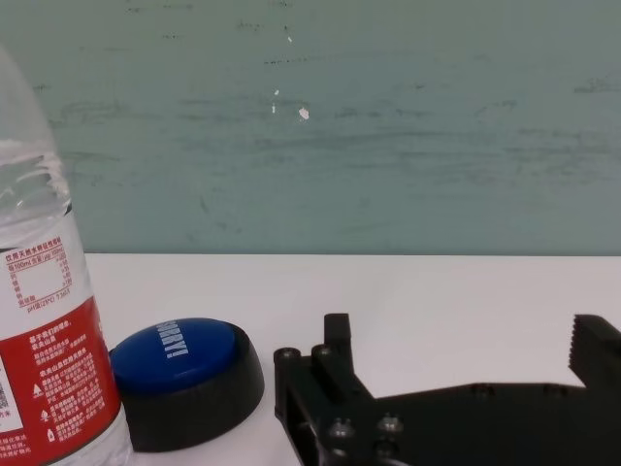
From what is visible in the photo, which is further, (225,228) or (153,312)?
(225,228)

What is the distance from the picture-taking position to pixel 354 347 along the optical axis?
0.36 metres

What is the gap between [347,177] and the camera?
1.617ft

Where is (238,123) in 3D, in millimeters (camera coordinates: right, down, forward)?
(-69, -100, 502)

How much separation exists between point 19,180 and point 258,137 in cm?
31.1

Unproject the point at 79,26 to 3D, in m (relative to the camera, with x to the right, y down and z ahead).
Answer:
(-0.206, -0.184, 0.509)

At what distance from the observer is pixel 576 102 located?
42.9 cm

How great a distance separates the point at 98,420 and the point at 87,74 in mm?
381

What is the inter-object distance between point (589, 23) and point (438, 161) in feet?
0.46

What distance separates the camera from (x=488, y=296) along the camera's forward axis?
1.350 ft

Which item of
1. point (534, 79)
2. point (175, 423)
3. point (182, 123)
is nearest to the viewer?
point (175, 423)

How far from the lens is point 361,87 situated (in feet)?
1.52

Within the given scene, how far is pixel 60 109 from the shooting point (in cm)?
54.4

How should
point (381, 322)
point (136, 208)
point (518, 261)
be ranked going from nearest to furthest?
point (381, 322), point (518, 261), point (136, 208)

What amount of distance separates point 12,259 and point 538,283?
1.130 feet

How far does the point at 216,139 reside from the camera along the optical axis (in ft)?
1.68

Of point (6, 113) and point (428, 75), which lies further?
point (428, 75)

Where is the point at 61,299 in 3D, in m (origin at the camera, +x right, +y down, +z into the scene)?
(-0.095, 0.022, 0.218)

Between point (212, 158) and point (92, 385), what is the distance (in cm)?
31.7

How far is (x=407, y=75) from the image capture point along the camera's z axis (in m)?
0.45

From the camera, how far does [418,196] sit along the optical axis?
0.48m

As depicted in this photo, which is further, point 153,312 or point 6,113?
point 153,312

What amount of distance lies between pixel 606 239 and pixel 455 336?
0.18m
